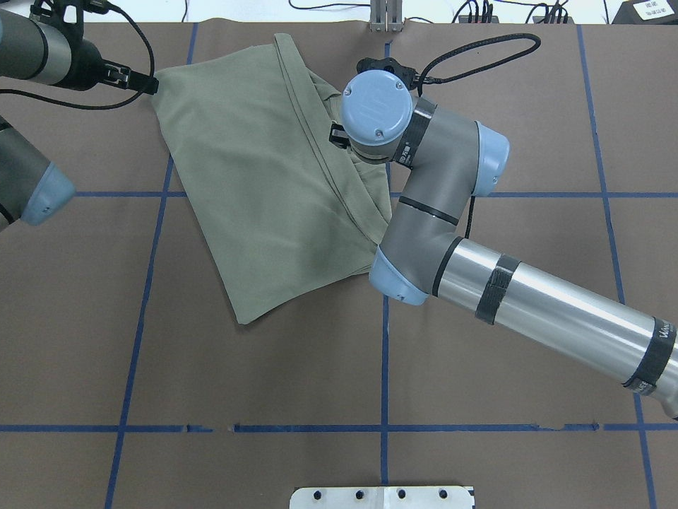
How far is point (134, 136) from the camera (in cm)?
93.7
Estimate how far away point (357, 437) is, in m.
0.754
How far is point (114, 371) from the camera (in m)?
0.787
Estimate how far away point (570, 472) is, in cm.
73.7
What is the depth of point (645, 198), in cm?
90.0
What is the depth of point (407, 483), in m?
0.719
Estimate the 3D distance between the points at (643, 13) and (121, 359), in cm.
125.9
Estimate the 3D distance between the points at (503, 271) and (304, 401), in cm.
41.2
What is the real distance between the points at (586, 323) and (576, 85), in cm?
66.0
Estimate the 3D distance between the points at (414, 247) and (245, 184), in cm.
46.7
